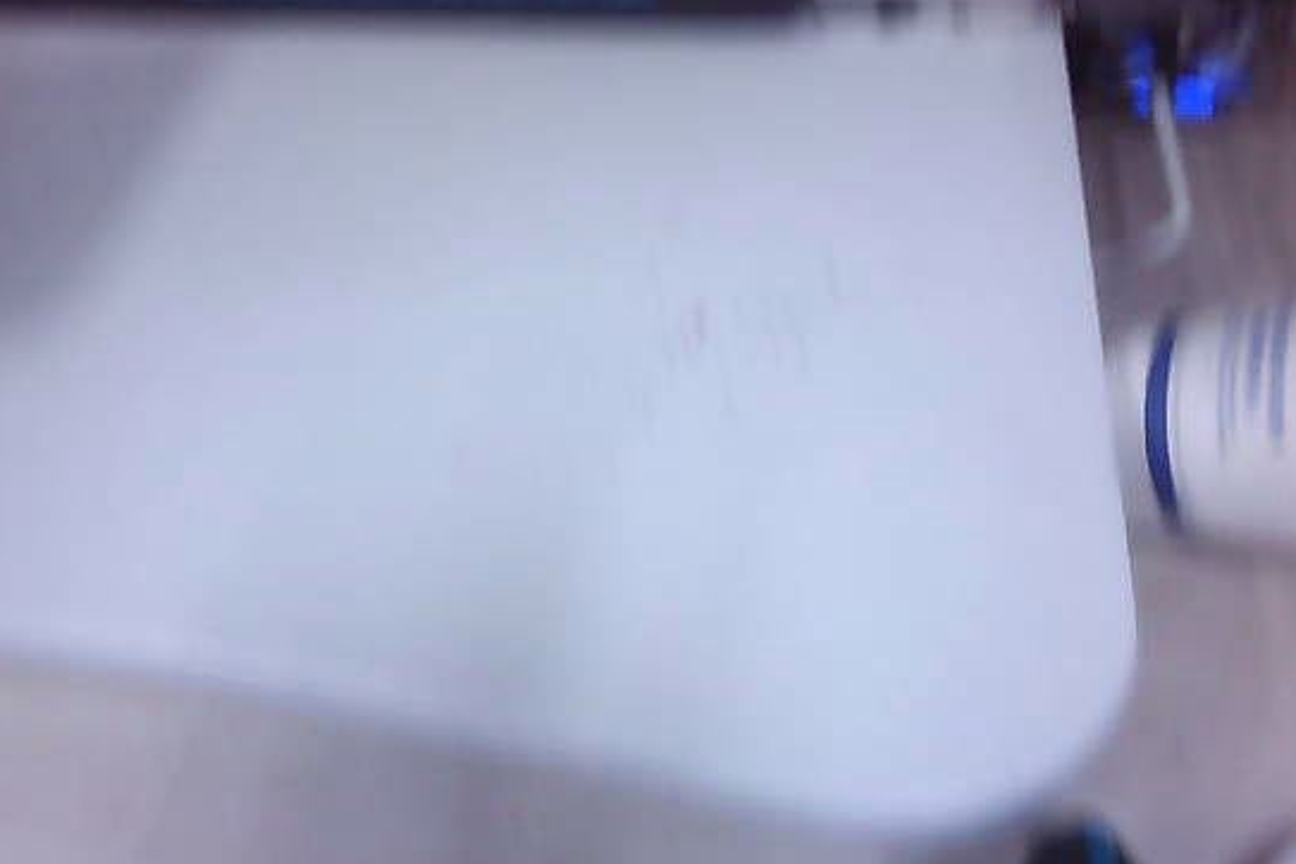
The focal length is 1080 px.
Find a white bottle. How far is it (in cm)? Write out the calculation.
Pixel: (1273, 411)
Opposite edges: (1257, 301), (1257, 545)
Apparent size = 545 - 301 = 244 px
Real size ≈ 5.8 cm
Depth = focal length × real size / apparent size = 1080 × 5.8 / 244 = 25.7 cm
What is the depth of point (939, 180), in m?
0.314
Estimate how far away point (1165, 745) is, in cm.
25.9
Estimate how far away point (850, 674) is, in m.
0.218
